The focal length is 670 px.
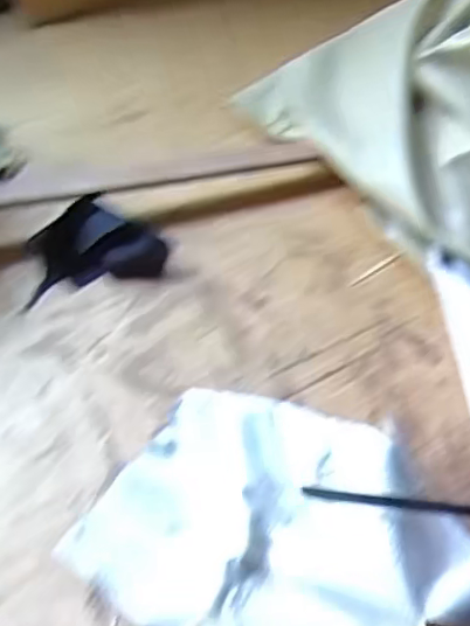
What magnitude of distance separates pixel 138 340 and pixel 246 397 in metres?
0.159

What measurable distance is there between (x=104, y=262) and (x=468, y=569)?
508mm

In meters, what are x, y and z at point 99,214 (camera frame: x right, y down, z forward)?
(-0.152, -0.109, 0.800)

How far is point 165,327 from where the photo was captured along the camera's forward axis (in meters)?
0.726

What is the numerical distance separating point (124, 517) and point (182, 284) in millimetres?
285

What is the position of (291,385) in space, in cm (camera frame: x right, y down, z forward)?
(5.7, 7.3, 65.6)

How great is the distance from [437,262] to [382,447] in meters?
0.216

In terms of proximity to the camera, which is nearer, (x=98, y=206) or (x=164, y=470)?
(x=164, y=470)

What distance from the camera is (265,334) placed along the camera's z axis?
2.303 ft

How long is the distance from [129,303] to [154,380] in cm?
11.5

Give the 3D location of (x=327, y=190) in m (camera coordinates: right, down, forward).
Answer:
(0.119, -0.152, 0.865)

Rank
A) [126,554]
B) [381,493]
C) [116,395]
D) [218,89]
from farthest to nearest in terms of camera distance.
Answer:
[218,89]
[116,395]
[126,554]
[381,493]

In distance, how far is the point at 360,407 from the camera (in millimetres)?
628

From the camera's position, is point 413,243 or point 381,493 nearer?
point 381,493

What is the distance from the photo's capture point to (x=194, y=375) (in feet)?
2.239

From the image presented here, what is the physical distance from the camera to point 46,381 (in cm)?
69.5

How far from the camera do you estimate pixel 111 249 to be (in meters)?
0.779

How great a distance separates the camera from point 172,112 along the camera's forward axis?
0.924 m

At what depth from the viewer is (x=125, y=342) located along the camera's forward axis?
715mm

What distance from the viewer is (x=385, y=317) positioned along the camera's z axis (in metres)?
0.699

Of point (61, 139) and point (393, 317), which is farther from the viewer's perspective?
point (61, 139)

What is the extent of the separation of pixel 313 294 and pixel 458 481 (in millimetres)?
264

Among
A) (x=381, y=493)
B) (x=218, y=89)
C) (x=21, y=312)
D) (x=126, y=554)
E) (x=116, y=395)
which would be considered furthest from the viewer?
(x=218, y=89)
